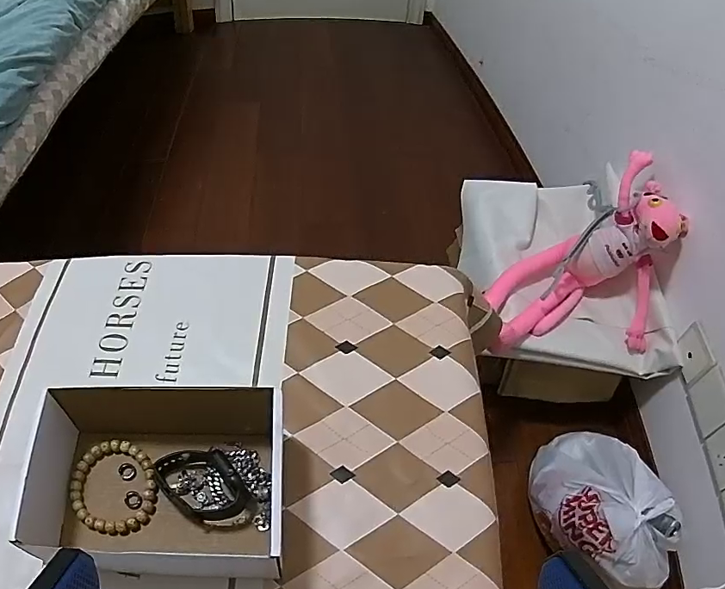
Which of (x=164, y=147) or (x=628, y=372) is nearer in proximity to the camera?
(x=628, y=372)

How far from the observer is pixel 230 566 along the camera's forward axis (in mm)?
293

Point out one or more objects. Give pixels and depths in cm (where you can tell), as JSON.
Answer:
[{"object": "black band", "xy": [192, 485]}, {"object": "table", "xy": [390, 437], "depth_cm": 41.5}, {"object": "white plastic bag", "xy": [601, 515], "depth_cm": 63.2}, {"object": "shallow cardboard box", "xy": [37, 472], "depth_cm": 30.5}, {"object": "wooden bead bracelet", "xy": [110, 489]}, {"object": "pink plush toy", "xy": [588, 261], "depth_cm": 86.7}]

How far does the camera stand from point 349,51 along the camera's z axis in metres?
2.017

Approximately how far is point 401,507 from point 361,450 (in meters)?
0.056

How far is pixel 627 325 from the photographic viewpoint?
85.8 centimetres

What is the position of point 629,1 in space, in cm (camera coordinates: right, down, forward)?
(52.5, -60.3, 83.6)

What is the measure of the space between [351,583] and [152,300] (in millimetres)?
321

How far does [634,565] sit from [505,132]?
126.3cm

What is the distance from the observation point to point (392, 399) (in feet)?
1.436

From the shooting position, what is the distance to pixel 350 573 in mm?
338

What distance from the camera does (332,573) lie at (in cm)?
33.7

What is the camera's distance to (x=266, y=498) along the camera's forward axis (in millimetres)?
365

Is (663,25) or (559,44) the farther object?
(559,44)

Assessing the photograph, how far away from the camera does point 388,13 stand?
7.394 ft

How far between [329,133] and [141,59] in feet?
3.252

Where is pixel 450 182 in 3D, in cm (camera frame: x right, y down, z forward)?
(24.4, -31.6, 144.1)

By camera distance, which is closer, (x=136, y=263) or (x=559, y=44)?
(x=136, y=263)
